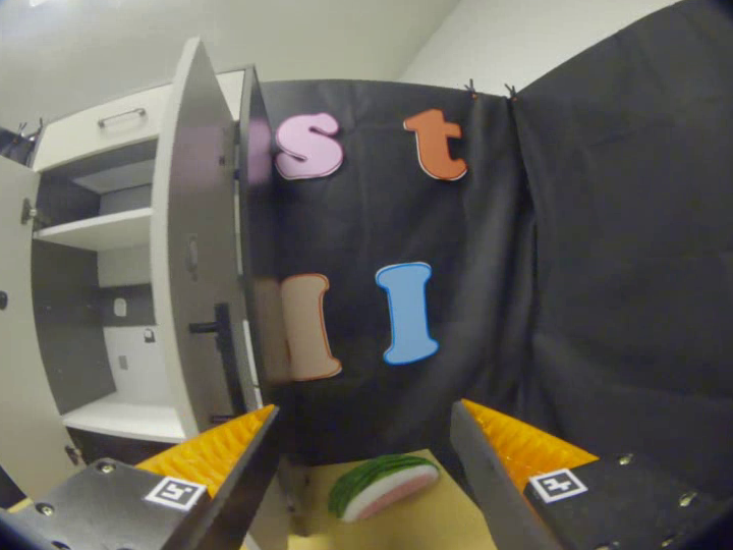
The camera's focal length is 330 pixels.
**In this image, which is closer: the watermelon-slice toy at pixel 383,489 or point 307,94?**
the watermelon-slice toy at pixel 383,489

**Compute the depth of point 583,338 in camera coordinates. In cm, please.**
approximately 73.0 centimeters

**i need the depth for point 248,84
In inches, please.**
approximately 18.8 inches

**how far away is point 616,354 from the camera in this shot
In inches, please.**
approximately 24.3 inches

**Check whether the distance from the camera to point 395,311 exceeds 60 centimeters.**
yes

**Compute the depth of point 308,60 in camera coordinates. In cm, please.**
approximately 169.9 centimeters

